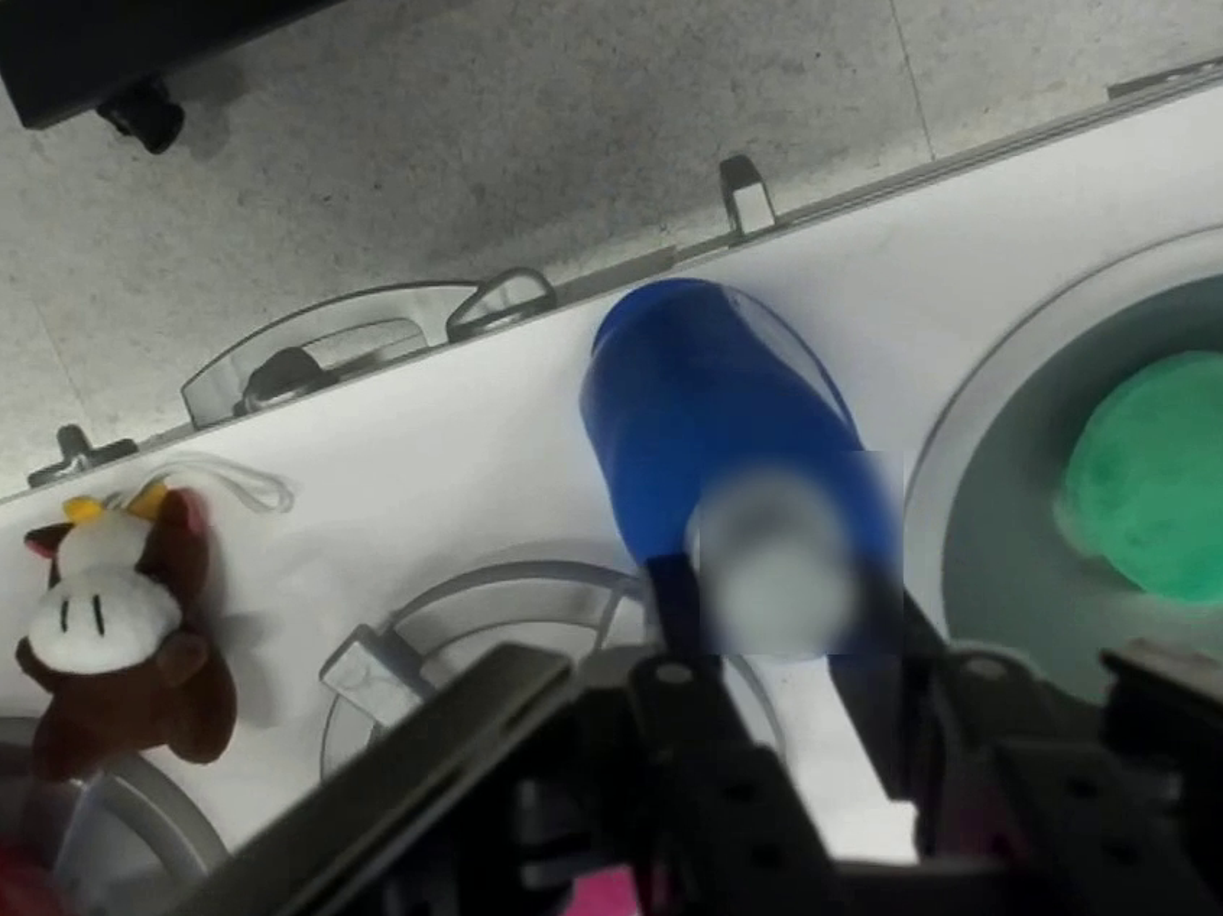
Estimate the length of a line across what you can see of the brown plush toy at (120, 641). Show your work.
True size ≈ 6.7 cm
Edge pixels: (98, 502), (137, 749)
Size in pixels = √((137 - 98)² + (749 - 502)²) = 250 px
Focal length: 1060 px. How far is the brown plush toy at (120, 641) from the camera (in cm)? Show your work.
Distance = focal length × true size / size in pixels = 1060 × 6.7 / 250 = 28.4 cm
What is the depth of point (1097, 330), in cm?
25.2
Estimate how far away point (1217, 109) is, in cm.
23.6
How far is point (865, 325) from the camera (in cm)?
25.9
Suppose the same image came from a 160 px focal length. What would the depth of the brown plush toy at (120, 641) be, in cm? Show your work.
Distance = focal length × true size / size in pixels = 160 × 6.7 / 250 = 4.3 cm
